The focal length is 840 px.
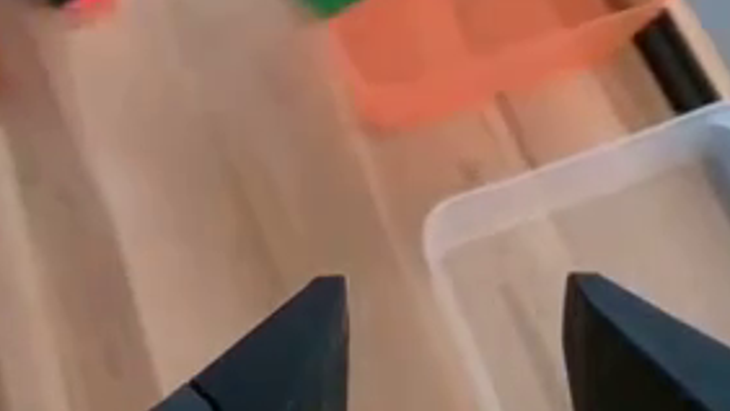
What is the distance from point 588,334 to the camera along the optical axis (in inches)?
3.70

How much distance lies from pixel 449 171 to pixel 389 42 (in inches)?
3.45

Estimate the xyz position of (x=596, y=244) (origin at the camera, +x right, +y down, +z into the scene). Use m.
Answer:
(0.125, 0.020, 0.450)

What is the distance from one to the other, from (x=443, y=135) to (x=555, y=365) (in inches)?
5.49

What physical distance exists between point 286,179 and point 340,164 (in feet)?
0.10

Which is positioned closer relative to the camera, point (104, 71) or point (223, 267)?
point (223, 267)

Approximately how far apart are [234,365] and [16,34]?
0.46 metres

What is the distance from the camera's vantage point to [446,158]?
46.9cm

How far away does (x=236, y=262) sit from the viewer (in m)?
0.44

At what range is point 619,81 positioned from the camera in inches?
19.31

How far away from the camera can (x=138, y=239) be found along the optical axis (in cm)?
44.6

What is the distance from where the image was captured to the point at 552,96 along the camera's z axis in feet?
1.59

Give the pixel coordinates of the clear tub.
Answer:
(656, 272)

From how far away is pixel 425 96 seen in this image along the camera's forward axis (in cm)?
44.0

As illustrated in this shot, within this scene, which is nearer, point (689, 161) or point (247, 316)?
point (247, 316)

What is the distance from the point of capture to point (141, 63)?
482 millimetres

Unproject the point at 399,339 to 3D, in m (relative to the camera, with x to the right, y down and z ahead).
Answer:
(0.019, 0.068, 0.433)
